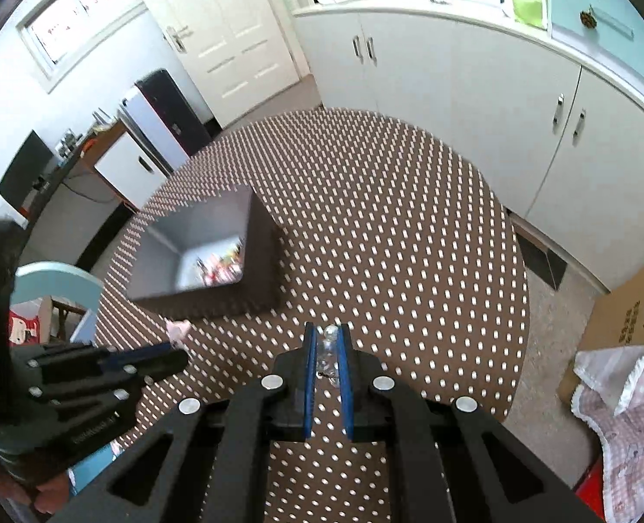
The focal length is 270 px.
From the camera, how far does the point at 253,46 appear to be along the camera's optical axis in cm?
151.0

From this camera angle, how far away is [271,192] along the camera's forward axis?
1.026ft

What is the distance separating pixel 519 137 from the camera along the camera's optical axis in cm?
60.0

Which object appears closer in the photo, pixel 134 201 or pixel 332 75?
pixel 332 75

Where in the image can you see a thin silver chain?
[329,359]

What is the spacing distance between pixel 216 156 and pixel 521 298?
45.3cm

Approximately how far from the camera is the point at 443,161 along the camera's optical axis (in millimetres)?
267

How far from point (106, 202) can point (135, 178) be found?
2.362 feet

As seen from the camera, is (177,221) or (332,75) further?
(332,75)

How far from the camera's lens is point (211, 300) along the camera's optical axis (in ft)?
0.692

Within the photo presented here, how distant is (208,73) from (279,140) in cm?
180.0

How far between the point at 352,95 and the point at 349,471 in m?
1.311

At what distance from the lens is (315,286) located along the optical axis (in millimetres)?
239

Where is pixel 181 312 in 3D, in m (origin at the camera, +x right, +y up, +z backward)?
(-0.138, -0.049, -0.234)

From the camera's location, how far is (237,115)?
186.5 centimetres

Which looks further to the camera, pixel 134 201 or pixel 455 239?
pixel 134 201

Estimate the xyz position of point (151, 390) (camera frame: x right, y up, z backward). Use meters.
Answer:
(-0.192, -0.143, -0.229)

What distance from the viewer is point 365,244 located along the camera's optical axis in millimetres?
245
